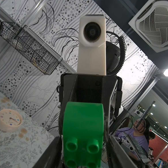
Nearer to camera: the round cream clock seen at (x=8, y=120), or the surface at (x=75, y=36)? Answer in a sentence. Weighing the round cream clock seen at (x=8, y=120) against the surface at (x=75, y=36) for camera distance, the nearer is the round cream clock seen at (x=8, y=120).
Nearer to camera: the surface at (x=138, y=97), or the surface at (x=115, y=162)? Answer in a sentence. Weighing the surface at (x=138, y=97) against the surface at (x=115, y=162) for camera distance, the nearer is the surface at (x=115, y=162).
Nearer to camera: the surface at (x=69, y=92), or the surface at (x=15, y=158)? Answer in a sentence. Weighing the surface at (x=69, y=92) against the surface at (x=15, y=158) for camera distance, the nearer is the surface at (x=69, y=92).
